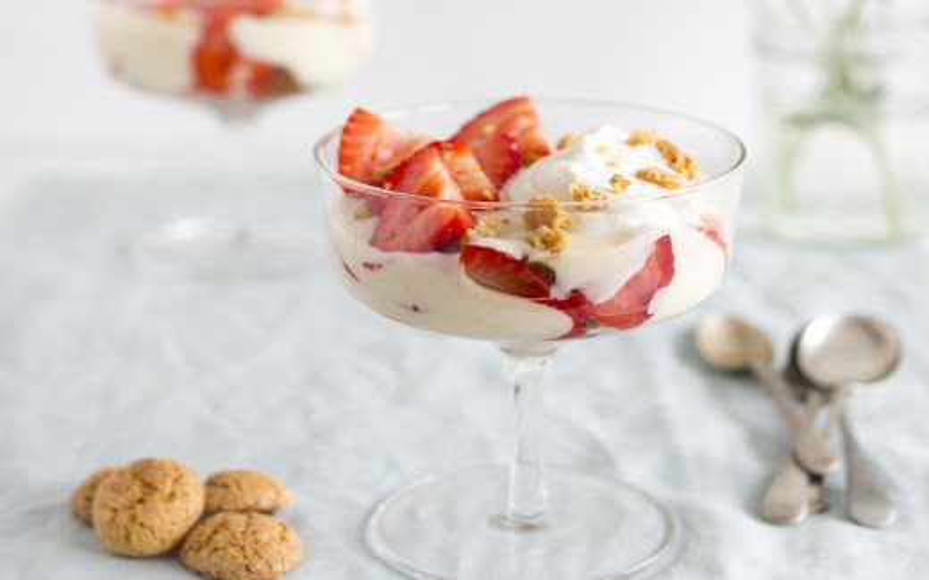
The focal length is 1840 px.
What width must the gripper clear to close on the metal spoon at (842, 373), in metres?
0.028
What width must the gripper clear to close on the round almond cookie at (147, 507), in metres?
0.029
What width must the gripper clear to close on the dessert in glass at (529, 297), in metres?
0.113
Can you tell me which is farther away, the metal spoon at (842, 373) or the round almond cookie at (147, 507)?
metal spoon
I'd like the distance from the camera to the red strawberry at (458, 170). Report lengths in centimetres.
43.7
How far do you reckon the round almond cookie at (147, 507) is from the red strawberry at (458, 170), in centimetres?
11.6
